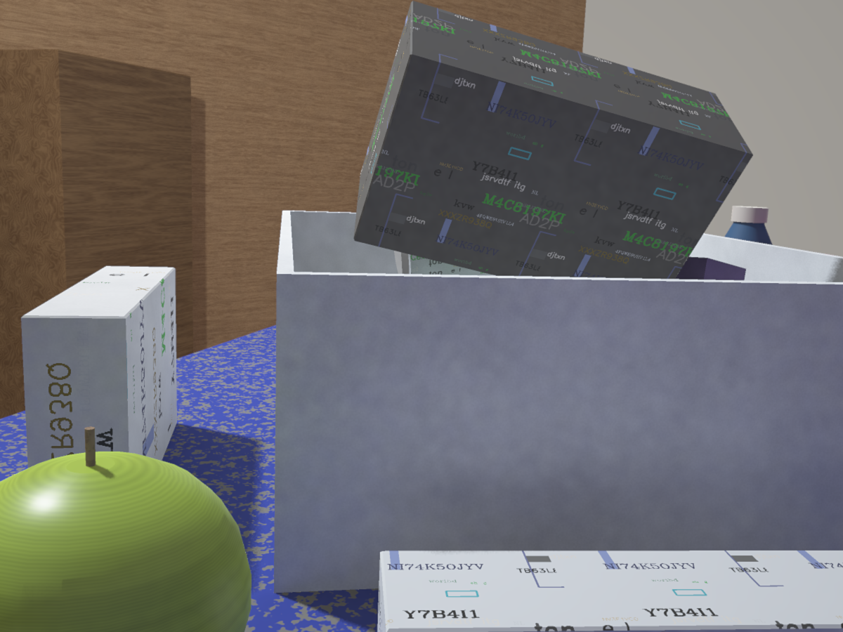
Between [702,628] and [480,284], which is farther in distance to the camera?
[480,284]

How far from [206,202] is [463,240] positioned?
3.611 meters

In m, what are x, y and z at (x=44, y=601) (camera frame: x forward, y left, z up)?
(0.188, 0.085, -0.065)

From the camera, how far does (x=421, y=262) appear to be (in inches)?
20.35

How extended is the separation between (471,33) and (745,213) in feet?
1.356

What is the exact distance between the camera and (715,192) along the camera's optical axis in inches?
16.12

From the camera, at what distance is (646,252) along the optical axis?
17.04 inches

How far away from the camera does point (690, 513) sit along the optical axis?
332 mm

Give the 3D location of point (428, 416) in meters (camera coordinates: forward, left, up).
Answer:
(0.307, -0.002, -0.037)

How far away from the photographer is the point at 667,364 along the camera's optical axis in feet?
1.045

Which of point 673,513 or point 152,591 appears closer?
point 152,591

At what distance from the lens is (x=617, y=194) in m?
0.410

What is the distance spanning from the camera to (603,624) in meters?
0.228

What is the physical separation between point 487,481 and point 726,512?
100 millimetres

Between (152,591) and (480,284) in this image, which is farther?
(480,284)

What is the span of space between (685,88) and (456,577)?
0.302 metres

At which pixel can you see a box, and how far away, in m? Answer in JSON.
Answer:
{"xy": [539, 157], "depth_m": 0.397}

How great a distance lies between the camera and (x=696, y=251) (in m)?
0.597
